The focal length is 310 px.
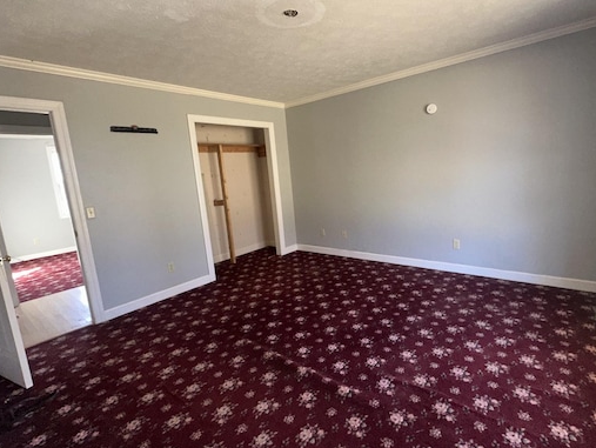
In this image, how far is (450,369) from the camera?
208 cm

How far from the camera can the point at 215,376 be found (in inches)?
92.0

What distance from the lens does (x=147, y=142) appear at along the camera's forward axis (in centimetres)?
365

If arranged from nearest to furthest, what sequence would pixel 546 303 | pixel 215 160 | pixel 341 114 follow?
pixel 546 303 → pixel 341 114 → pixel 215 160

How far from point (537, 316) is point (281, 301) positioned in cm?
248

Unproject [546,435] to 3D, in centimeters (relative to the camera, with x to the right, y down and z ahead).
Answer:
(129, 109, 150)

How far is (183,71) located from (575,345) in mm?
4241

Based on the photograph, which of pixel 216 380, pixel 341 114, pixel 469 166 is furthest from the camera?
pixel 341 114

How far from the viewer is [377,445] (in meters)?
1.60

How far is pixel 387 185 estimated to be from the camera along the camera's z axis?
4189 mm

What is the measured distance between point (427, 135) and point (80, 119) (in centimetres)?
377

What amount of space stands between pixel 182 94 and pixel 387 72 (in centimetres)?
256

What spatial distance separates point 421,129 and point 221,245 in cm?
365

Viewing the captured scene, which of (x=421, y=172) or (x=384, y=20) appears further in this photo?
(x=421, y=172)

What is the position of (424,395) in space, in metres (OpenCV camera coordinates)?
(0.80, 1.07, 1.88)

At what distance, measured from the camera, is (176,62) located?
301cm

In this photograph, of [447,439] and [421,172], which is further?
[421,172]

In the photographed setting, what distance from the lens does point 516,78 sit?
2943 millimetres

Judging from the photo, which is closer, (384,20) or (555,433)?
(555,433)

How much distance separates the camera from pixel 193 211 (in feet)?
13.6

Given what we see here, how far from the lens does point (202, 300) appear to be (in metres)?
3.76

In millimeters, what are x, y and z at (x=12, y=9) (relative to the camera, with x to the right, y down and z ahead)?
(-1724, -1308, 1999)

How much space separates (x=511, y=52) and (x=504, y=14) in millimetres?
821
